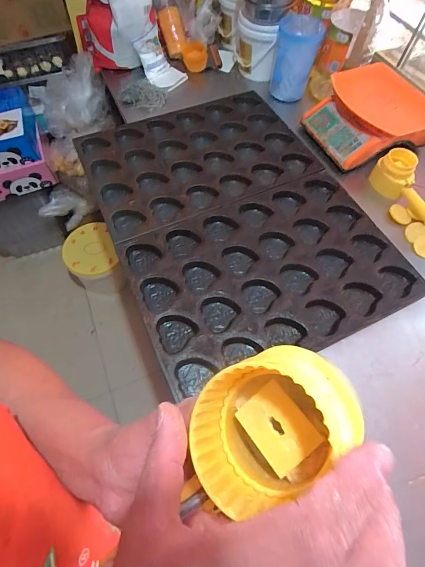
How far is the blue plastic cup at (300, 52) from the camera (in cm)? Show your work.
Edges: (306, 14), (276, 100)
Physical span ≈ 28.6 cm
Span in pixels = √((306 - 276)² + (100 - 14)²) = 91 px
Focal length ≈ 330 px
Distance from the camera = focal length × physical span / span in pixels = 330 × 28.6 / 91 = 103.7 cm
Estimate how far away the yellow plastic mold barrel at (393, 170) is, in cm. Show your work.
Edges: (409, 149), (381, 196)
Physical span ≈ 14.1 cm
Span in pixels = √((409 - 381)² + (196 - 149)²) = 55 px
Distance from the camera = focal length × physical span / span in pixels = 330 × 14.1 / 55 = 84.6 cm
